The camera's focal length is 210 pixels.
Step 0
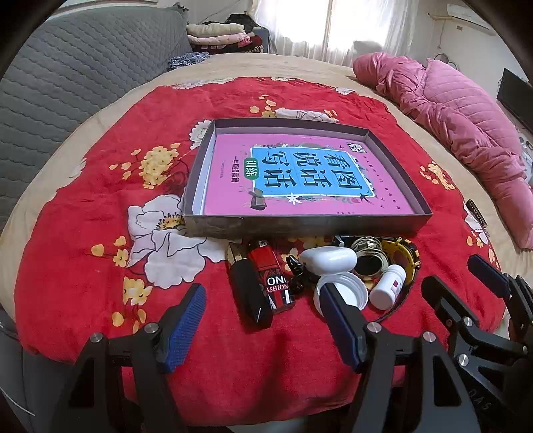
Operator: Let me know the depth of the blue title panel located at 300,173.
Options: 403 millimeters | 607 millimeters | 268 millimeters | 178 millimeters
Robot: 268 millimeters
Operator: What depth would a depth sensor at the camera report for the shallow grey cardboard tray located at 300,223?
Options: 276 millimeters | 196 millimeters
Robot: 196 millimeters
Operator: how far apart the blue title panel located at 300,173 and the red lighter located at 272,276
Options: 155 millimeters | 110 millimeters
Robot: 155 millimeters
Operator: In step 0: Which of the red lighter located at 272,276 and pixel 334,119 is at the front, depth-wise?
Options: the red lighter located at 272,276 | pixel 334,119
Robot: the red lighter located at 272,276
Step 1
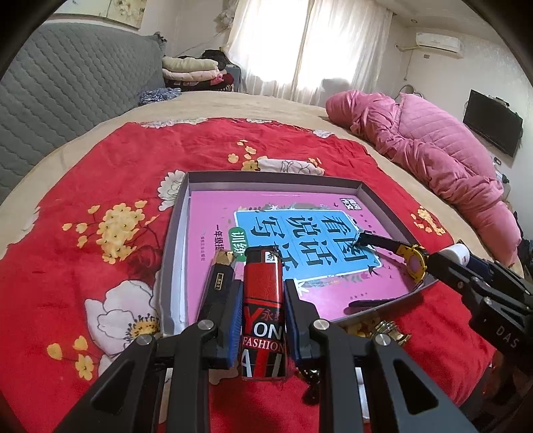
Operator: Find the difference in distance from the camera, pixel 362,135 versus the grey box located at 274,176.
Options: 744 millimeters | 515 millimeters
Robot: 515 millimeters
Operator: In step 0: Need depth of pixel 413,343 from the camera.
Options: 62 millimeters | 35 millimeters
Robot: 62 millimeters
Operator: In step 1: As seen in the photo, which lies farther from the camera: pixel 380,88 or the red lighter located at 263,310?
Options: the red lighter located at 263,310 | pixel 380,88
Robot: pixel 380,88
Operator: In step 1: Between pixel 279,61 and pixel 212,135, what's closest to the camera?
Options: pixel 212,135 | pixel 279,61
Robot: pixel 212,135
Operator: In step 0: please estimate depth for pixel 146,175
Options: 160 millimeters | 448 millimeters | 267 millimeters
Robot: 267 millimeters
